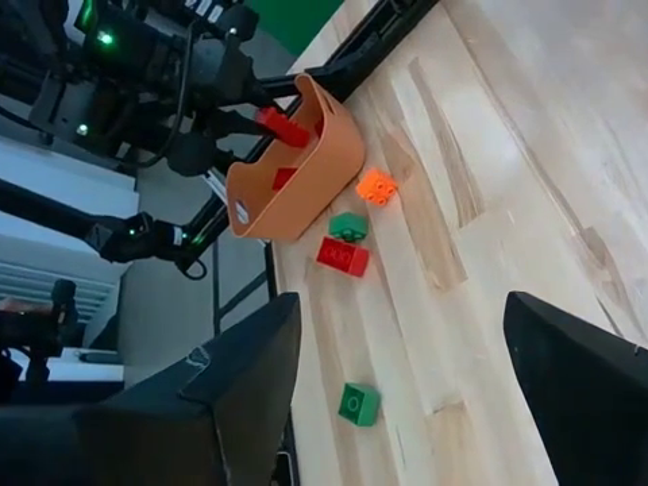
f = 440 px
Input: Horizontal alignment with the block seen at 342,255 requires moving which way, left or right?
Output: Left, that's it.
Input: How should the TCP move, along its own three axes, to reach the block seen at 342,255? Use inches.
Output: It's 1.8 inches left, 5.2 inches down and 14.0 inches forward in the gripper's frame.
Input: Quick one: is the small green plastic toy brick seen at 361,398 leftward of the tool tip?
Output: Yes
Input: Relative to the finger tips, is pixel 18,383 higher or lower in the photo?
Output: Pixel 18,383 is lower in the photo.
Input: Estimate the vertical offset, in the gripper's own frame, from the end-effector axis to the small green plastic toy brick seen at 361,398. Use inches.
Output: Shift 9.1 inches down to line up.
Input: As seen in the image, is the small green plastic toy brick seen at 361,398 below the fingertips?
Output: Yes.
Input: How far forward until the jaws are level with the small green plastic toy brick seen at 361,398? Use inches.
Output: Roughly 9.5 inches ahead of the tips.
